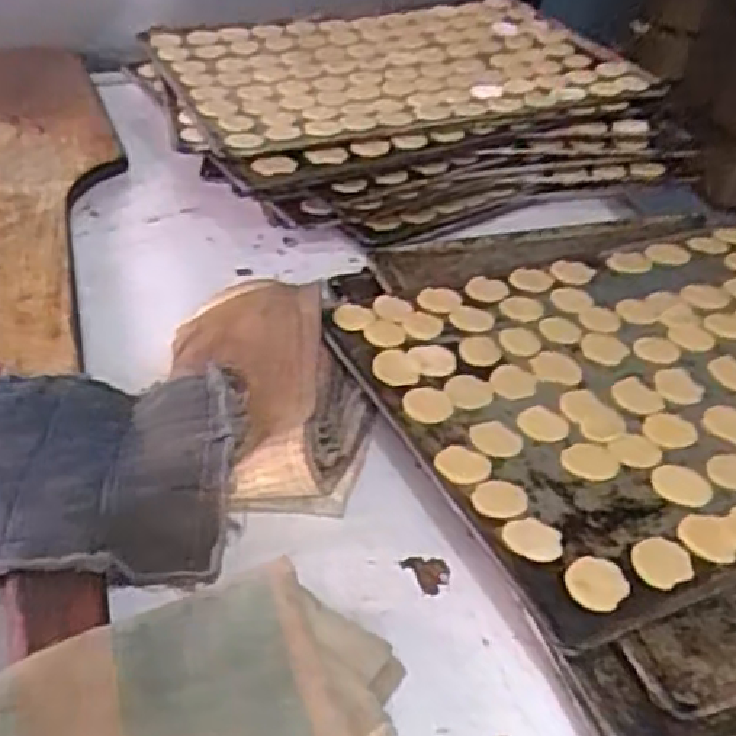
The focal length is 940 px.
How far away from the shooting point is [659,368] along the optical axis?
25.55 inches

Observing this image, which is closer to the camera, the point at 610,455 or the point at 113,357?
the point at 610,455

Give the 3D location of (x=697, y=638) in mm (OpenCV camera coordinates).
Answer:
(166, 136, 466)

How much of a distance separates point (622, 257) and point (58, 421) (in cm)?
46.8

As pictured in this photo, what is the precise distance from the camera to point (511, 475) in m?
0.553

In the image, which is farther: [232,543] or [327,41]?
[327,41]

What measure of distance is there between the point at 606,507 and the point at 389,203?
40.0 centimetres

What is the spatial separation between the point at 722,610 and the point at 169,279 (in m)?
0.533

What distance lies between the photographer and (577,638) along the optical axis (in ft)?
1.524

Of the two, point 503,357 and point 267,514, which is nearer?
point 267,514

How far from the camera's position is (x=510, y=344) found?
0.665 m

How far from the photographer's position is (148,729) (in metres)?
0.417

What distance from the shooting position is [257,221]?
86.2cm

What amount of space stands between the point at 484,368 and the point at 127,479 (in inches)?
9.78

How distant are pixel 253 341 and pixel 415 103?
1.151ft

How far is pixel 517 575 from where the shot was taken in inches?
19.56

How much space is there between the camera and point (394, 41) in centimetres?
105.6

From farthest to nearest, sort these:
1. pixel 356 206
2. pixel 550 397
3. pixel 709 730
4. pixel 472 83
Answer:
pixel 472 83, pixel 356 206, pixel 550 397, pixel 709 730

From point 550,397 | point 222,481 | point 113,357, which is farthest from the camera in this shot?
point 113,357

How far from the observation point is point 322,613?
0.494 m

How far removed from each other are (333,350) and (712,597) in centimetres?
30.2

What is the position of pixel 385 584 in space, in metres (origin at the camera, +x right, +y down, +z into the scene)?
(0.010, 0.124, 0.532)

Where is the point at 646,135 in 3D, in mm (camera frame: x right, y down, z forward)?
(273, -227, 920)
